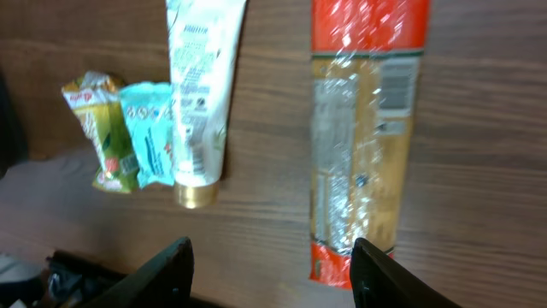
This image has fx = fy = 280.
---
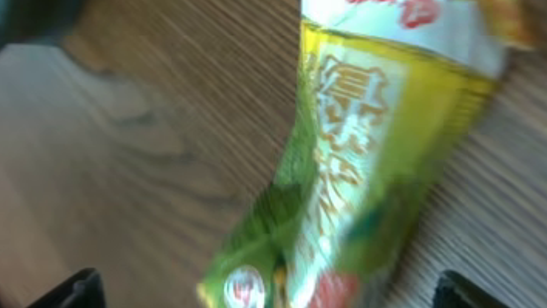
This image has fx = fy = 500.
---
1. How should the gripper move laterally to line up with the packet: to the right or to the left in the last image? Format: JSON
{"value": "right"}
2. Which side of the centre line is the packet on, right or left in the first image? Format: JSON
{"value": "left"}
